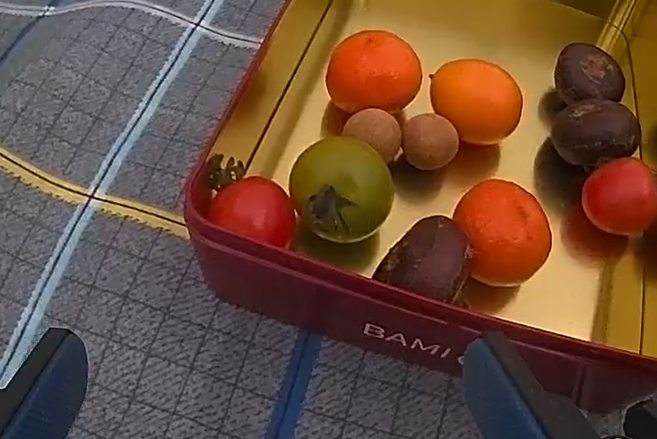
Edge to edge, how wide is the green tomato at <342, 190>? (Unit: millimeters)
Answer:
Probably around 35 millimeters.
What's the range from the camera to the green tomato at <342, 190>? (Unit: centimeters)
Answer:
It's about 18.3 centimeters away.
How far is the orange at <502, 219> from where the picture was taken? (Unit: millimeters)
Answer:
175 millimeters.
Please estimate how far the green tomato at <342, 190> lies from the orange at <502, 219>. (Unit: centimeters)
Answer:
It's about 5.6 centimeters.
